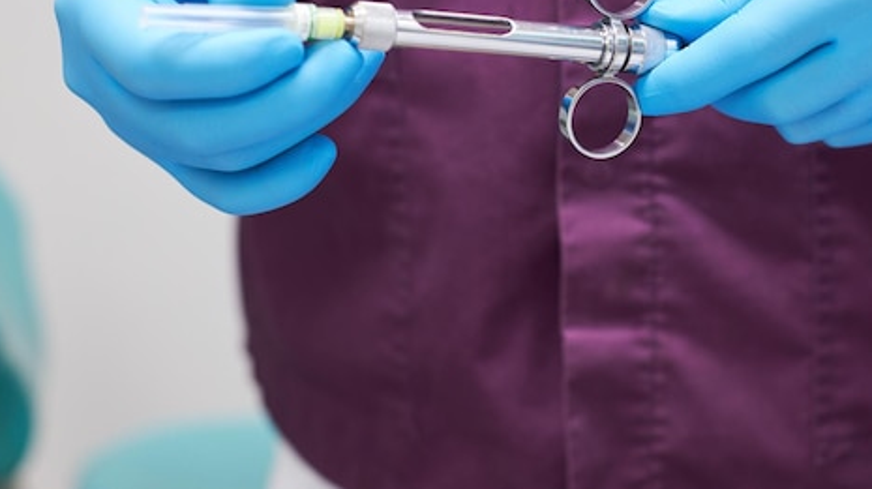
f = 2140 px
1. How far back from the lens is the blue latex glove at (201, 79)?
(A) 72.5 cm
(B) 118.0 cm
A
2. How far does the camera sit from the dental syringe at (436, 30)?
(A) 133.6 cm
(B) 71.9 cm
B
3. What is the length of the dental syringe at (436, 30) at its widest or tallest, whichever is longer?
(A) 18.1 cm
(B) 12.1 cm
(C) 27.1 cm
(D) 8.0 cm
A
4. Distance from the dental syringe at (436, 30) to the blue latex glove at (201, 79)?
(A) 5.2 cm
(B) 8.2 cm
B
